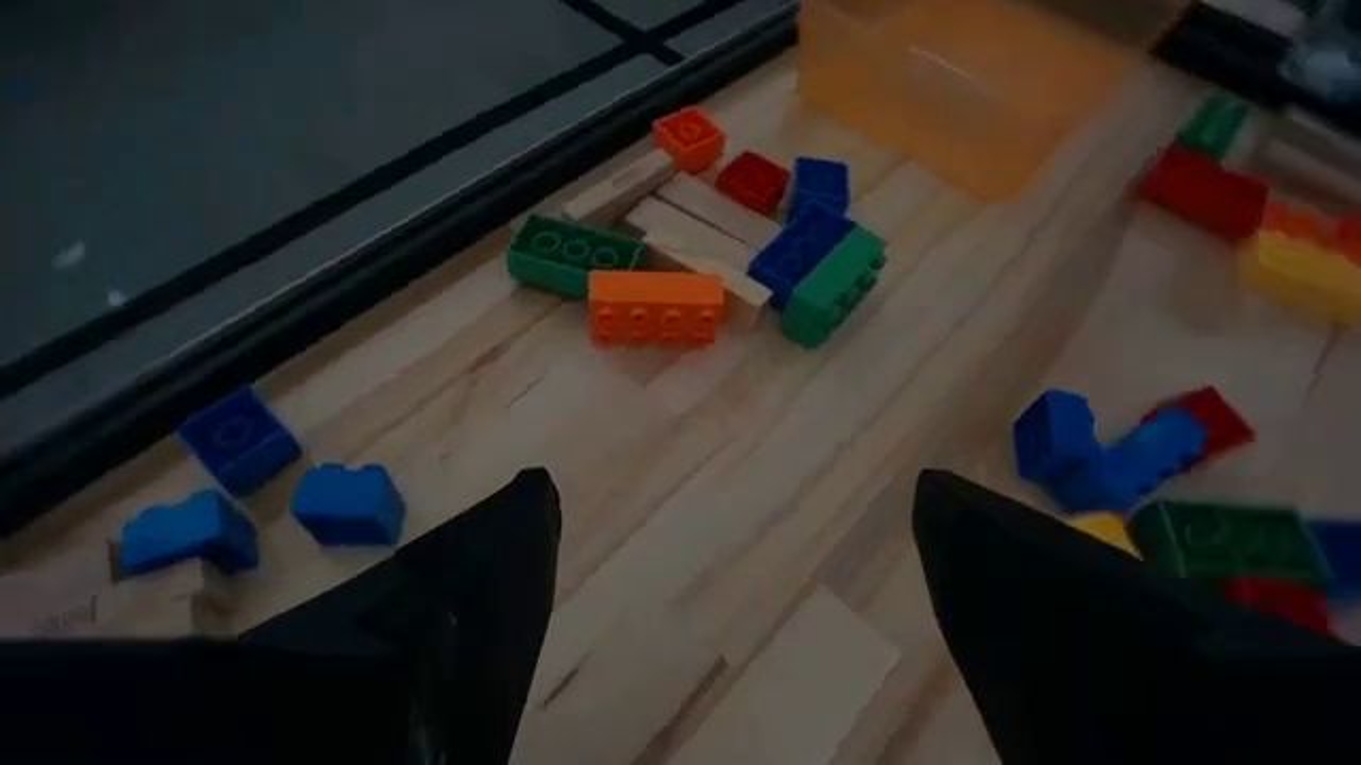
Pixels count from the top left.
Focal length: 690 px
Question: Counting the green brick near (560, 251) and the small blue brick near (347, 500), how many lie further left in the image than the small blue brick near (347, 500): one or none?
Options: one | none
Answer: none

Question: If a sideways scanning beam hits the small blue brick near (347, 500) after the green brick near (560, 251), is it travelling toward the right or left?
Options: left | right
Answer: left

